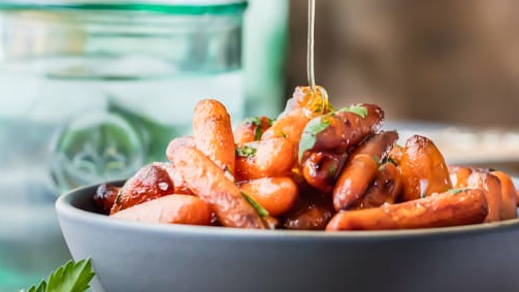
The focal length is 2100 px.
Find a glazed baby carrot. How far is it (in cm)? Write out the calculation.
Pixel: (418, 214)
Opposite edges: (325, 228), (485, 204)
Size in the image = sqrt((485 - 325)^2 + (228 - 204)^2) = 162 px
Physical size ≈ 4.7 cm
Distance from the camera = focal length * physical size / size in the image = 2100 * 4.7 / 162 = 60.9 cm
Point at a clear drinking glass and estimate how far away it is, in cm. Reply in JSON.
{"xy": [76, 104], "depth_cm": 74.9}
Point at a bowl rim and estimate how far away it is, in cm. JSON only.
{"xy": [250, 231], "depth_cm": 59.5}
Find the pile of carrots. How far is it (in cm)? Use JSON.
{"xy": [310, 174], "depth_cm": 62.7}
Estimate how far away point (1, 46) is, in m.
0.759
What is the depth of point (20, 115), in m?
0.751
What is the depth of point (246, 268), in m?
0.598
